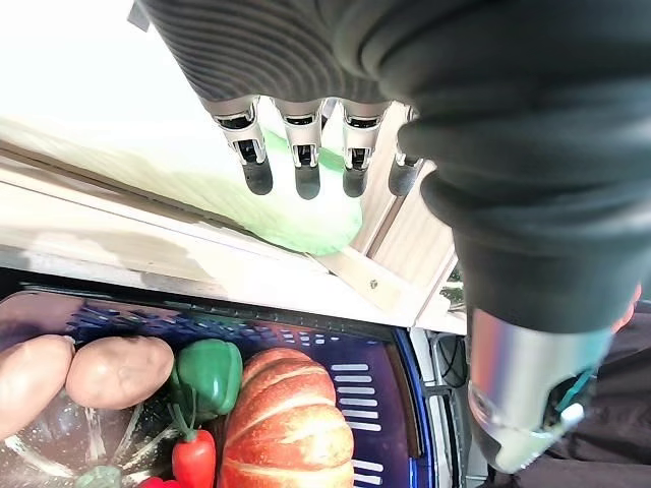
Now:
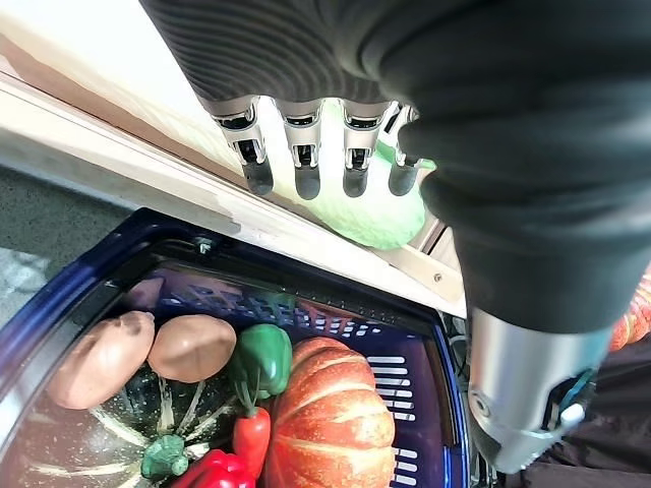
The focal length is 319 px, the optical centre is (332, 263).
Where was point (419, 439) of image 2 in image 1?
[385, 451]
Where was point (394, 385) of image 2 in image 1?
[358, 394]
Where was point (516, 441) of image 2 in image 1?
on the gripper
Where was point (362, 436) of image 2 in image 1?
[312, 457]
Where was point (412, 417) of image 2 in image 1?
[378, 427]
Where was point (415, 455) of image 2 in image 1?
[381, 468]
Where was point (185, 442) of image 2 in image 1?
[122, 471]
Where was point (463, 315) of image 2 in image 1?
[402, 325]
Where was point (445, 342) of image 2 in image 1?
[409, 346]
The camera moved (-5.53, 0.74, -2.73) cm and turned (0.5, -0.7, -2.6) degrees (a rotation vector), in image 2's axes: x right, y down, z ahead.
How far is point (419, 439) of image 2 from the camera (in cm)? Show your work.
Match in image 1: (385, 451)
Lens distortion: small
Without the rotation = (385, 451) rotated by (-0.5, 0.7, 2.6) degrees = (381, 457)
Shift in x = 381 - 419 = -38 px
Pixels from centre = 381 - 332 = 49 px
Depth = (focal length * move right - pixels from centre * move ahead) / shift = (319 * (-5.53) - 49 * (-2.73)) / (-38) = (-1764.07 - (-133.77)) / (-38) = -1630.3 / (-38) = 42.9 cm
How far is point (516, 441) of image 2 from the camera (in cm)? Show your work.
Match in image 1: it moves with the camera, so can't triangulate
Estimated depth ≈ 7.0 cm
